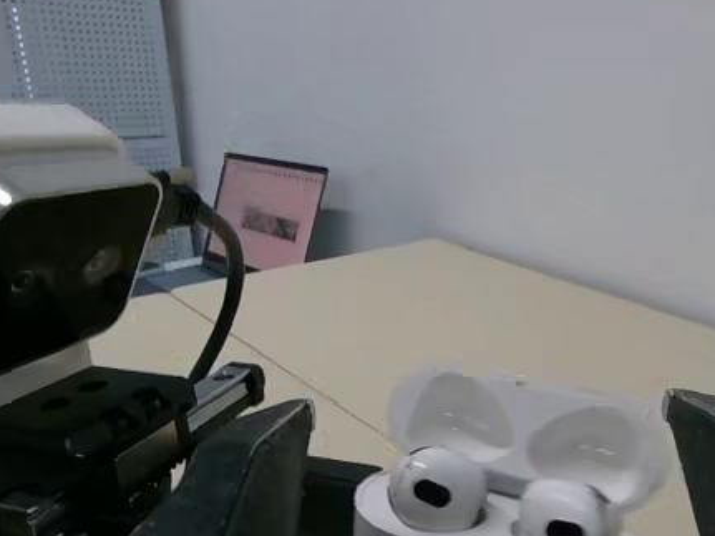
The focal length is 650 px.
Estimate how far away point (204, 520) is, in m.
0.07
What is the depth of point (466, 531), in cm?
11.6
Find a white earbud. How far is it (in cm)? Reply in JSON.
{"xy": [438, 490], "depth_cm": 11.7}
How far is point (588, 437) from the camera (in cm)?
11.9
